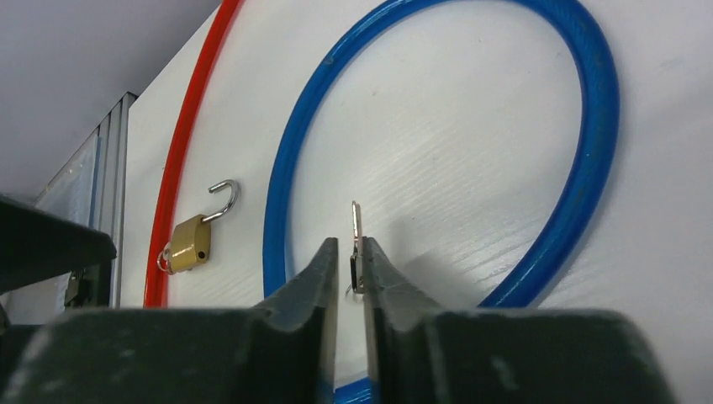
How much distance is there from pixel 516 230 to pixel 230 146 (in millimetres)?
220

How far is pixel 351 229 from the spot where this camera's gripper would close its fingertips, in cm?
4.4

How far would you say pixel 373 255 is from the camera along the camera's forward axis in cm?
12.0

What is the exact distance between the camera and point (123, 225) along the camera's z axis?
365mm

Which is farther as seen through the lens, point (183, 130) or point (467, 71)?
point (183, 130)

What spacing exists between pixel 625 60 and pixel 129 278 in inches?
14.91

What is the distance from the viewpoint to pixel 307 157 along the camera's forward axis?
0.229m

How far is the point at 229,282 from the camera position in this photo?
24.1 cm

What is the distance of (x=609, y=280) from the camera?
124 mm

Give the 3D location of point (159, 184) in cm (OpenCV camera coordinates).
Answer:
(-18.3, -1.7, 33.8)

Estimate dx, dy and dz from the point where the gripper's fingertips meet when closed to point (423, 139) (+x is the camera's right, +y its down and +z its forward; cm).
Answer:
(3.6, -4.9, 3.3)

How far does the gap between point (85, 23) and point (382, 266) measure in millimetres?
458

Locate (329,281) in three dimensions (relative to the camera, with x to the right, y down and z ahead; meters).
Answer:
(-0.008, 0.024, 0.110)

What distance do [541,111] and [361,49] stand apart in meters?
0.120

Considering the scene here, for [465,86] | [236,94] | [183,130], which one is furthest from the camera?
[183,130]

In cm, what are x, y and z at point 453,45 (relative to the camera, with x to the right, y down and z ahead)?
(5.1, -8.2, 18.8)

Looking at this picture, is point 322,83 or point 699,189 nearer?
point 699,189

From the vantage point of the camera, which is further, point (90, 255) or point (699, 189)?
point (90, 255)

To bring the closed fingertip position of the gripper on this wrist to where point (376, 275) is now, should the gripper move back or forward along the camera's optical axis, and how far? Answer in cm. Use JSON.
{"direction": "back", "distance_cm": 4.9}

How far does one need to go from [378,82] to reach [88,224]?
0.388 m

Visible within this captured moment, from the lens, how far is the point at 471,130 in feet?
0.555

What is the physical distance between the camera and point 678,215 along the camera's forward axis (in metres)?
0.118

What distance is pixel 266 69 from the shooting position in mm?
284

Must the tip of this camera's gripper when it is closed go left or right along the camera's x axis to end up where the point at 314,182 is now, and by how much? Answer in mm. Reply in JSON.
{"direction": "left", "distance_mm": 23}

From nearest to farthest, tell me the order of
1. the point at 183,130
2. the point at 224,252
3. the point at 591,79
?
the point at 591,79 → the point at 224,252 → the point at 183,130

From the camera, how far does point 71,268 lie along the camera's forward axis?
0.191 metres

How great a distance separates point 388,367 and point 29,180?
69.9 cm
